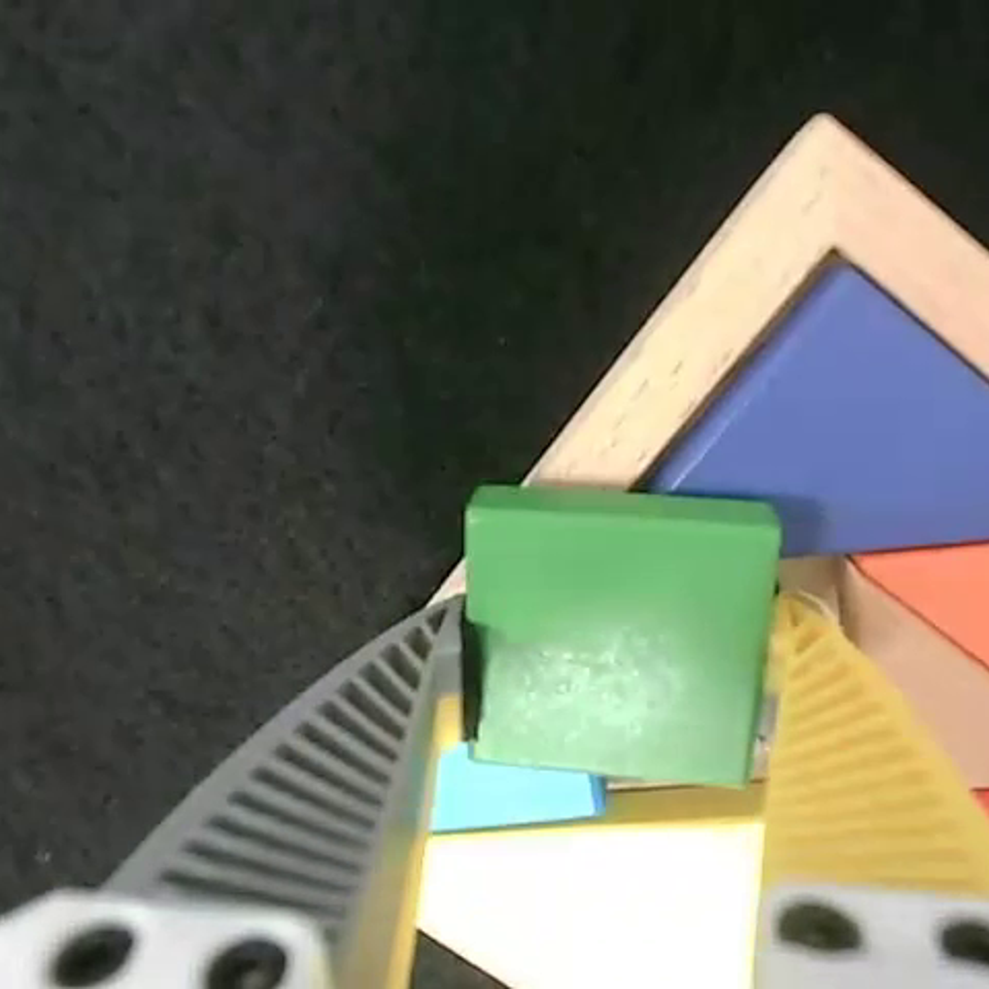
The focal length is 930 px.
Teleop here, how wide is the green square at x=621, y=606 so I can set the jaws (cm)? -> 4
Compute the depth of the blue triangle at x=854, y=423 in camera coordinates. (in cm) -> 11
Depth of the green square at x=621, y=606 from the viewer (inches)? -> 4
